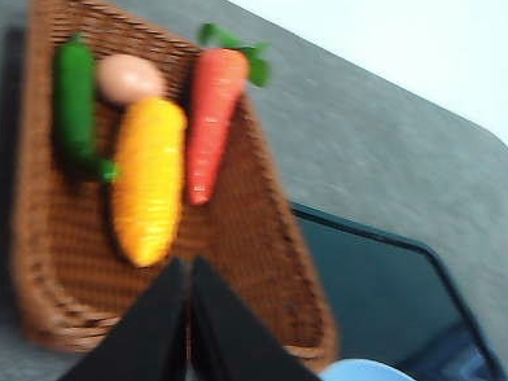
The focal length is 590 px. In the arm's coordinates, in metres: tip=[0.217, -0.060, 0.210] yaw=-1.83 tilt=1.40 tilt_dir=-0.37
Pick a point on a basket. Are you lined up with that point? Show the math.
Basket: pixel (43, 259)
Spot straight below the gripper: below the image
Gap right in the image: about -0.006 m
Gap up in the image: about 0.105 m
Image right, in the arm's axes = (cos(yaw), sin(yaw)) = (cos(-1.83), sin(-1.83)) = (-0.256, -0.967)
Image up, in the arm's axes = (-sin(yaw), cos(yaw)) = (0.967, -0.256)
Move = gap right * image right + gap up * image up = -0.006 * (-0.256, -0.967) + 0.105 * (0.967, -0.256) = (0.103, -0.021) m
Goal = tip + move = (0.217, -0.060) + (0.103, -0.021) = (0.320, -0.081) m
Distance to move = sqrt(0.103^2 + (-0.021)^2) = 0.105 m
Lined up (within 0.02 m)? 0.105 >= 0.02, so no
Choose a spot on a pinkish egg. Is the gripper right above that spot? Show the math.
Pinkish egg: pixel (128, 79)
Spot straight below the gripper: below the image
Gap right in the image: about 0.019 m
Gap up in the image: about 0.312 m
Image right, in the arm's axes = (cos(yaw), sin(yaw)) = (cos(-1.83), sin(-1.83)) = (-0.256, -0.967)
Image up, in the arm's axes = (-sin(yaw), cos(yaw)) = (0.967, -0.256)
Move = gap right * image right + gap up * image up = 0.019 * (-0.256, -0.967) + 0.312 * (0.967, -0.256) = (0.297, -0.098) m
Goal = tip + move = (0.217, -0.060) + (0.297, -0.098) = (0.514, -0.158) m
Distance to move = sqrt(0.297^2 + (-0.098)^2) = 0.313 m
Lined up (within 0.02 m)? 0.313 >= 0.02, so no
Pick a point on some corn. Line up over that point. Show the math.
Corn: pixel (145, 179)
Spot straight below the gripper: below the image
Gap right in the image: about 0.042 m
Gap up in the image: about 0.207 m
Image right, in the arm's axes = (cos(yaw), sin(yaw)) = (cos(-1.83), sin(-1.83)) = (-0.256, -0.967)
Image up, in the arm's axes = (-sin(yaw), cos(yaw)) = (0.967, -0.256)
Move = gap right * image right + gap up * image up = 0.042 * (-0.256, -0.967) + 0.207 * (0.967, -0.256) = (0.189, -0.094) m
Goal = tip + move = (0.217, -0.060) + (0.189, -0.094) = (0.406, -0.154) m
Distance to move = sqrt(0.189^2 + (-0.094)^2) = 0.211 m
Already lined up (within 0.02 m)? 0.211 >= 0.02, so no
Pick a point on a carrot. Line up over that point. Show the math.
Carrot: pixel (214, 121)
Spot straight below the gripper: below the image
Gap right in the image: about 0.092 m
Gap up in the image: about 0.307 m
Image right, in the arm's axes = (cos(yaw), sin(yaw)) = (cos(-1.83), sin(-1.83)) = (-0.256, -0.967)
Image up, in the arm's axes = (-sin(yaw), cos(yaw)) = (0.967, -0.256)
Move = gap right * image right + gap up * image up = 0.092 * (-0.256, -0.967) + 0.307 * (0.967, -0.256) = (0.273, -0.168) m
Goal = tip + move = (0.217, -0.060) + (0.273, -0.168) = (0.490, -0.228) m
Distance to move = sqrt(0.273^2 + (-0.168)^2) = 0.321 m
Already lined up (within 0.02 m)? 0.321 >= 0.02, so no
